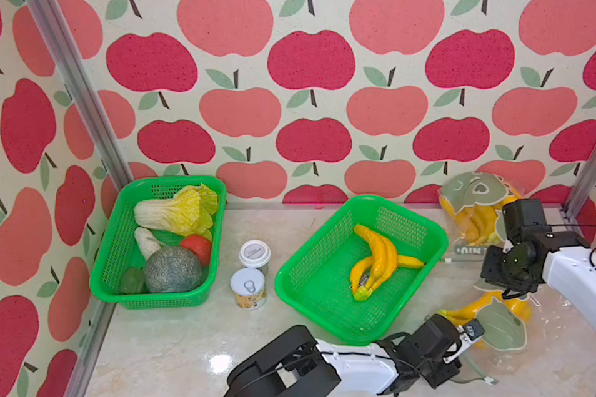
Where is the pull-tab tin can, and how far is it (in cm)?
(248, 284), 100.8 cm
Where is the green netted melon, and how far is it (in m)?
(172, 269), 0.960 m
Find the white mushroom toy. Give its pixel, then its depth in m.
(147, 244), 1.100 m
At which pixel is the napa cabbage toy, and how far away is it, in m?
(191, 211), 1.086 m
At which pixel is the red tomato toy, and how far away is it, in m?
(195, 243), 1.066 m
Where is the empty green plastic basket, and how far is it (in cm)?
(317, 278), 107.7 cm
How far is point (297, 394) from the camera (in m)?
0.541
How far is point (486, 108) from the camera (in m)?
1.060
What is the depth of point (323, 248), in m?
1.076
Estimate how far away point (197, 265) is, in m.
1.009
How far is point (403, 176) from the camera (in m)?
1.205
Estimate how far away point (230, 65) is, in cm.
97.3
